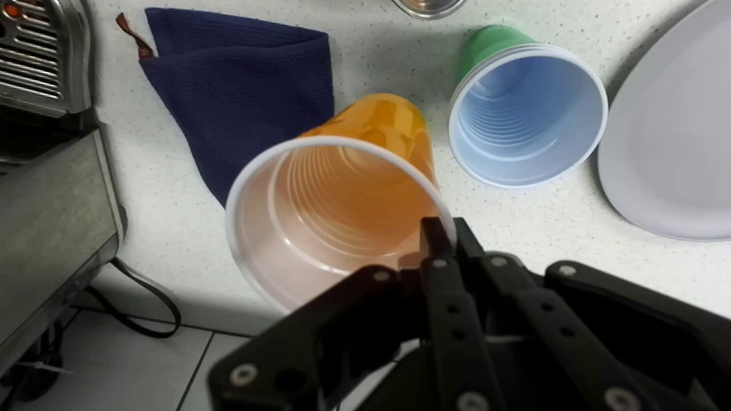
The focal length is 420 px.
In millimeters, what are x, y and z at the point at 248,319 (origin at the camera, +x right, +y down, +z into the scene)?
(-172, 163, 601)

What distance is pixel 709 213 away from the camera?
1.343 ft

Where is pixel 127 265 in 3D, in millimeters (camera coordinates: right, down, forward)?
(-323, 80, 563)

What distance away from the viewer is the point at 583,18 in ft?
1.080

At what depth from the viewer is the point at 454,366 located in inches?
3.08

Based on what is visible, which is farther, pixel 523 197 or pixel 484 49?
pixel 523 197

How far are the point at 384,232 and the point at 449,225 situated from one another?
81mm

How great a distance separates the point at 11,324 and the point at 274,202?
0.326 meters

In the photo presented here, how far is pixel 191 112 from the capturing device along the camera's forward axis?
39.2 centimetres

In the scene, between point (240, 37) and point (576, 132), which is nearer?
point (576, 132)

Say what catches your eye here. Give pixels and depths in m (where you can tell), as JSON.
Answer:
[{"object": "plate", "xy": [673, 132], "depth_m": 0.369}, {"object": "orange cup", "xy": [342, 194], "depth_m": 0.240}, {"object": "can", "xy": [431, 5]}]

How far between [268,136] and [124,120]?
15.7cm

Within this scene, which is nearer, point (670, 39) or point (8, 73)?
point (670, 39)

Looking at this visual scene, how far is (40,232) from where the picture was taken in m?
0.371

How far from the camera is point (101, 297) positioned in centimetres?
60.1

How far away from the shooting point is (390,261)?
0.700 feet

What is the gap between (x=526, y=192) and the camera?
0.430 meters

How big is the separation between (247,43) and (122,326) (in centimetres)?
48.9
